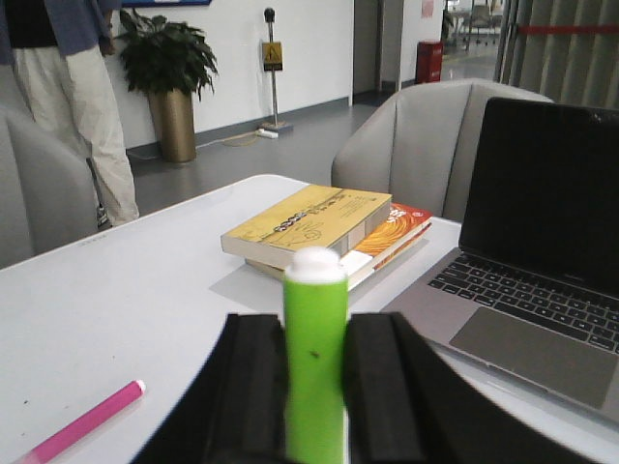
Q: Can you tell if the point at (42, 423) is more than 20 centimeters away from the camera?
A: yep
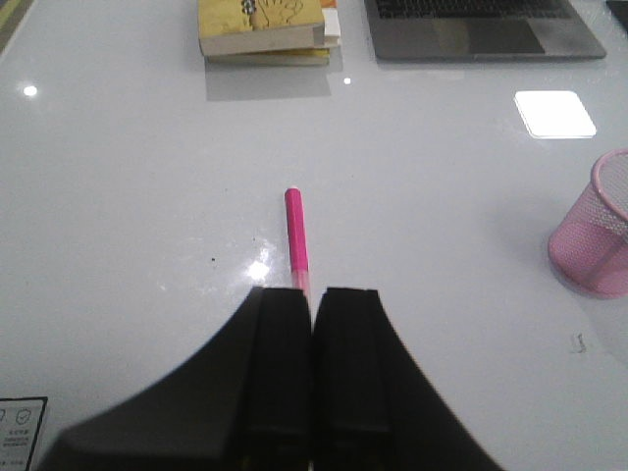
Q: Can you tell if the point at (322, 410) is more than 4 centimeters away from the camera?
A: yep
